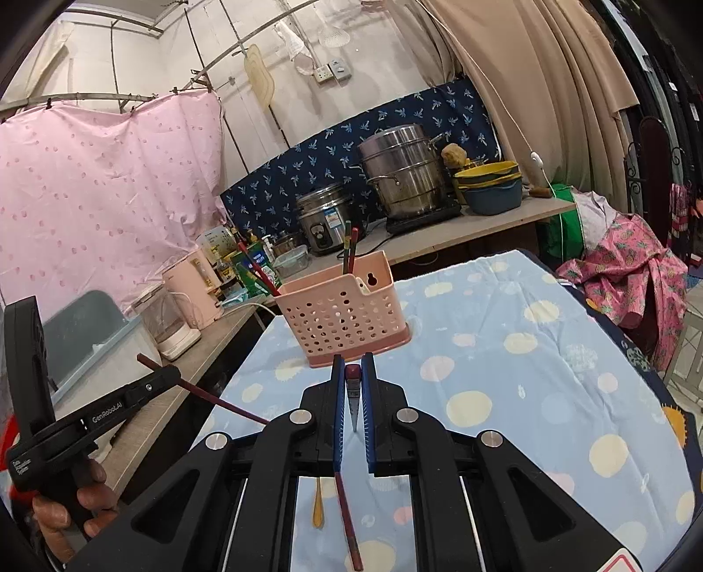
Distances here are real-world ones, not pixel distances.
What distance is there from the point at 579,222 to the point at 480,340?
0.74m

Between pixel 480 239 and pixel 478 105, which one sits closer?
pixel 480 239

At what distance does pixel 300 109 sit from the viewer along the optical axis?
1.18 m

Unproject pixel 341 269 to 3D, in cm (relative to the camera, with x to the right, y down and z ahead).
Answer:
(-2.0, -4.4, 45.1)

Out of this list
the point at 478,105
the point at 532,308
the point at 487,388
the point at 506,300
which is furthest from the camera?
the point at 478,105

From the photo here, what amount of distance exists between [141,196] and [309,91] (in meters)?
0.97

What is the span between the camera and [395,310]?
16.59 inches

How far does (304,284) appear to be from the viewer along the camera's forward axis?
467 millimetres

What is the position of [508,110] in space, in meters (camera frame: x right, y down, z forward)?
(0.656, -0.784, 0.816)

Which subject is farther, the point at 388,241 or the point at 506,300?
the point at 388,241

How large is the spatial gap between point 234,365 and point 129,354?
417 mm

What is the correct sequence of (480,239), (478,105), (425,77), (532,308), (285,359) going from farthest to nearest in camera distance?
(425,77), (478,105), (480,239), (285,359), (532,308)

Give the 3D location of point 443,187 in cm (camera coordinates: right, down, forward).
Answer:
(32.9, -39.7, 90.5)

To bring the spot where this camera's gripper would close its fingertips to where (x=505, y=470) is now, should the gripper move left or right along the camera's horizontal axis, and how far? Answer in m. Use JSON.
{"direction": "right", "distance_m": 0.038}

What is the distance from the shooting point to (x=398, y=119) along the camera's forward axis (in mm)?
1052

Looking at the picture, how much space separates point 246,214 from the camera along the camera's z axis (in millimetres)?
1385

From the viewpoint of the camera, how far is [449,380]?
321 millimetres

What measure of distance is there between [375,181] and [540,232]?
62.2 centimetres

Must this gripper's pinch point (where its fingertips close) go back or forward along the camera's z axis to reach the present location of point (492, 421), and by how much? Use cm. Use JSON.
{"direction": "forward", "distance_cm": 11.3}

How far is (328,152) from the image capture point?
117.0cm

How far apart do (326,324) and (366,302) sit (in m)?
0.07

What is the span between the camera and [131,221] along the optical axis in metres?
0.75

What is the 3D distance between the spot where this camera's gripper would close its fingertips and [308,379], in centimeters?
33.9

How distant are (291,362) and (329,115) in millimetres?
1252

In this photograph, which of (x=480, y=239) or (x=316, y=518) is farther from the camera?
(x=480, y=239)

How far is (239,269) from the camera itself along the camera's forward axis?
0.90m

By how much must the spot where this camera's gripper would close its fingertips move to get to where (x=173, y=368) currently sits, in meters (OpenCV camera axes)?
(-0.153, 0.024, 0.058)
